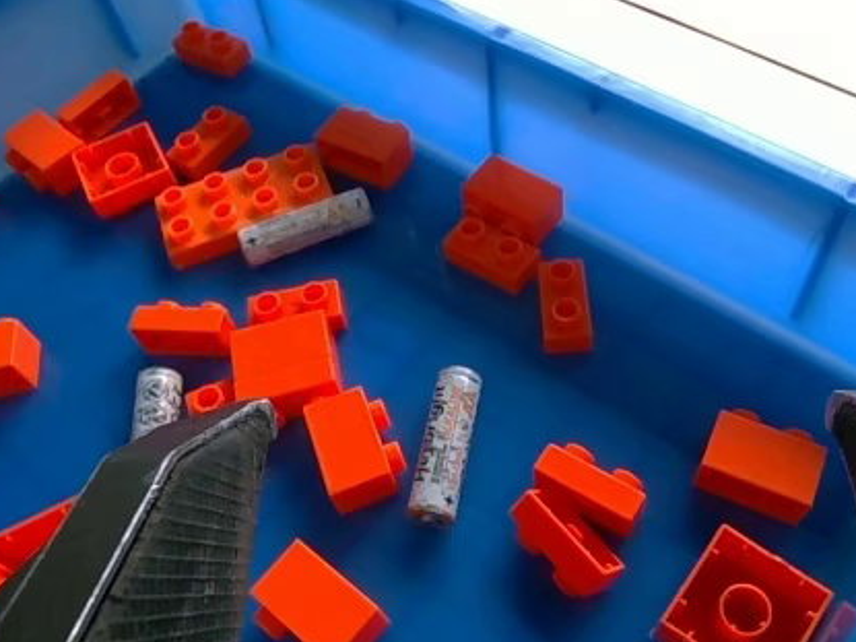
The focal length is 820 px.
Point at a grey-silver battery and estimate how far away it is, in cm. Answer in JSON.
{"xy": [452, 413], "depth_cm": 22.9}
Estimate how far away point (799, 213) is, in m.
0.217
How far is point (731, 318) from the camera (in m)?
0.250
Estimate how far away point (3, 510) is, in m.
0.233
